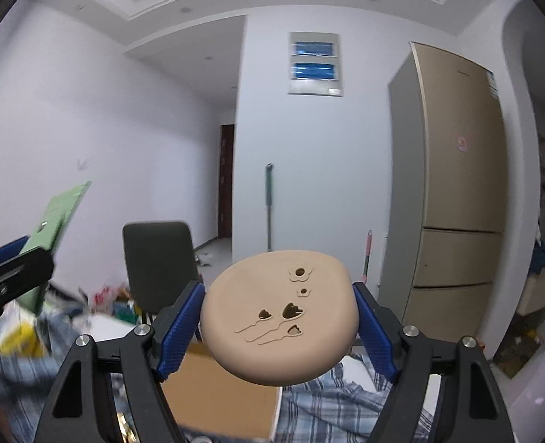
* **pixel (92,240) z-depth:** 58.3in
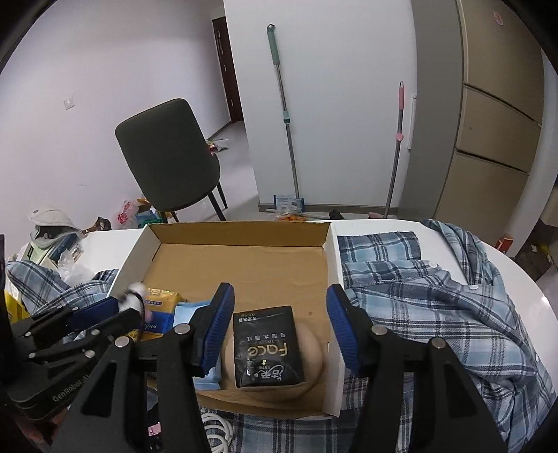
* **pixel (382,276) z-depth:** 8.3in
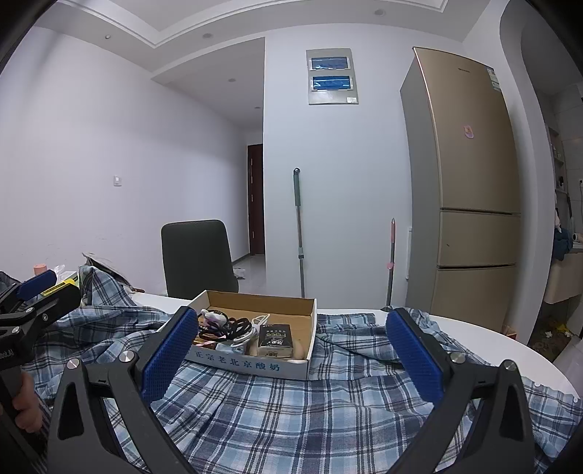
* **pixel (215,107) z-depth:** 109.6in
